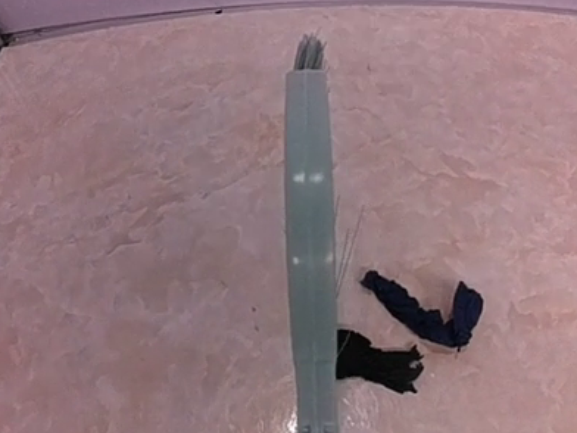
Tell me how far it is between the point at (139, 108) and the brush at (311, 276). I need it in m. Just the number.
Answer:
0.37
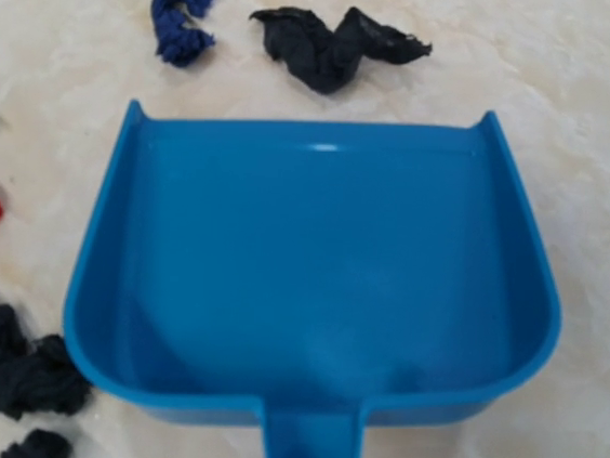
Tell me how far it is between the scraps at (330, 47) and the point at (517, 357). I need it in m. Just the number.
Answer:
0.16
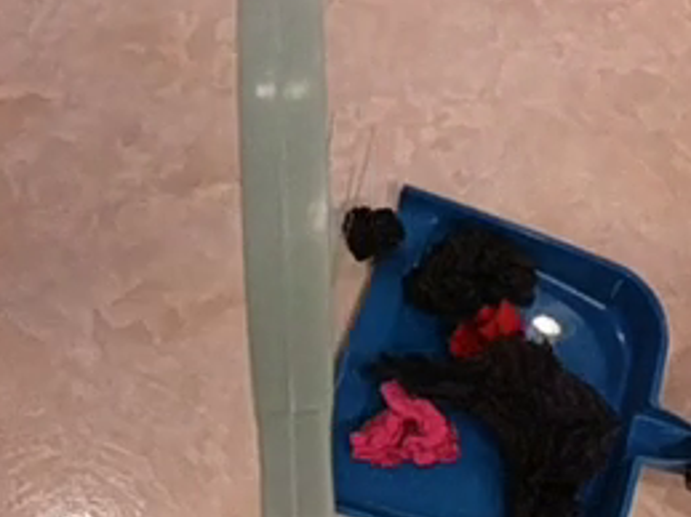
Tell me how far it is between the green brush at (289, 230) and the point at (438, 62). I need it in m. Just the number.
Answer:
0.31
